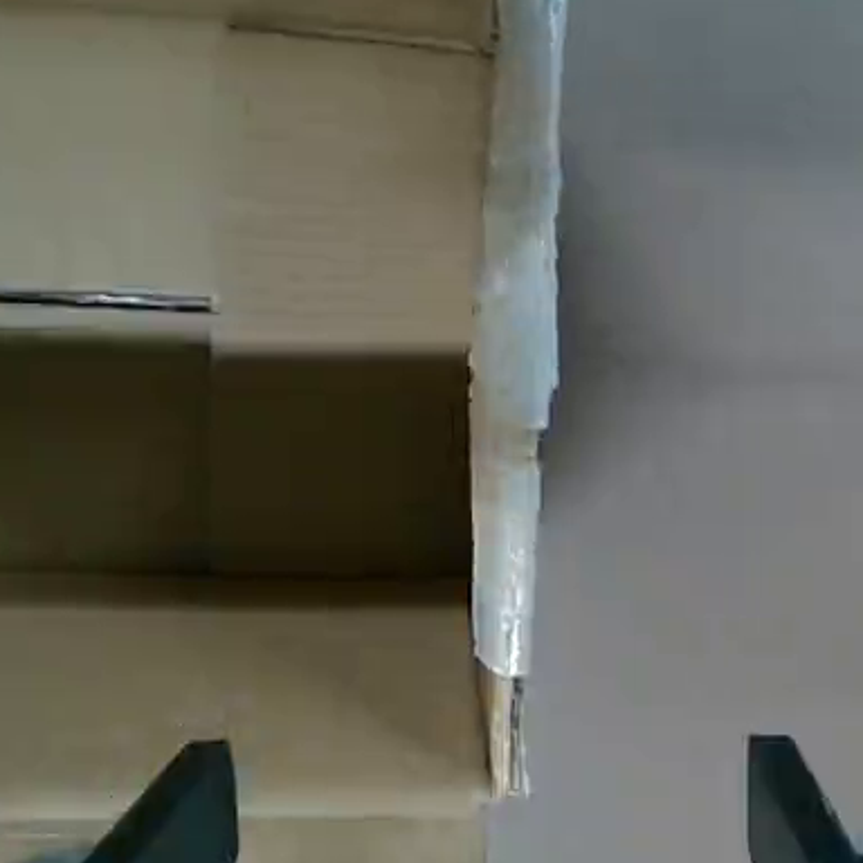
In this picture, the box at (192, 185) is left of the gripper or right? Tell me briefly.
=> Left, that's it.
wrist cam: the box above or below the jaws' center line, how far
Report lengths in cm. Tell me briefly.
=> A correction of 13.4 cm up.
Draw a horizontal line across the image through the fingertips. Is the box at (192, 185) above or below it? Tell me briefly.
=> In the image, the box at (192, 185) is above the fingertips.
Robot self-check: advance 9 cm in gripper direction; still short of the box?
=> yep
